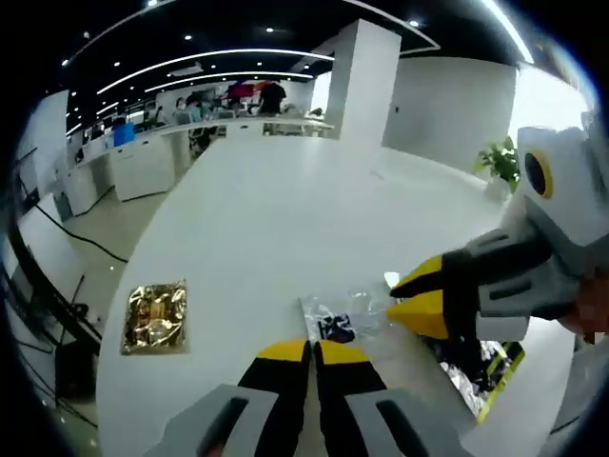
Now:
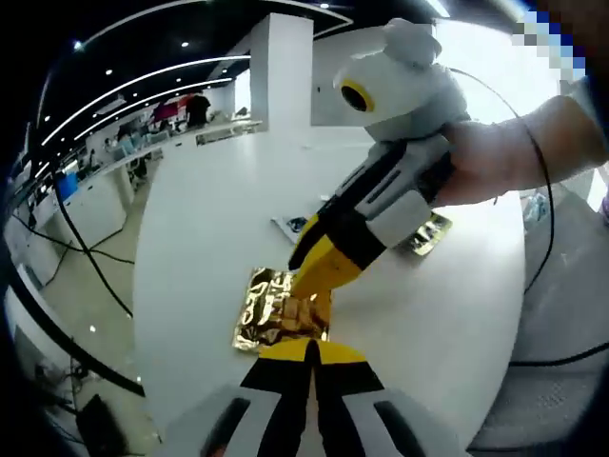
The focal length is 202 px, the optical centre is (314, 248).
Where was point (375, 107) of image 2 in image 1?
moved
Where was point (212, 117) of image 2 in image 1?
[286, 109]
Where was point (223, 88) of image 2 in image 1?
[302, 83]
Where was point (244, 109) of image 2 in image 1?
[319, 110]
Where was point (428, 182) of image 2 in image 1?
moved
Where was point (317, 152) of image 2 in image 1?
[388, 184]
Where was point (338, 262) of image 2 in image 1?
moved
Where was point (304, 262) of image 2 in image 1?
moved
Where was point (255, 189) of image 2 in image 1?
[297, 223]
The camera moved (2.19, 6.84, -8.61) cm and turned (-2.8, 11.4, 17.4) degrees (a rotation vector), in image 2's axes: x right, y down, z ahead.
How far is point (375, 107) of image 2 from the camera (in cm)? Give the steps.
Same point in image 1: it moved, so can't triangulate
Depth by eye ≈ 9.2 cm
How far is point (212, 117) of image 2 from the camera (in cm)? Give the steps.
Same point in image 1: (286, 109)
Lens distortion: too large to triangulate
Depth by eye ≈ 302.5 cm
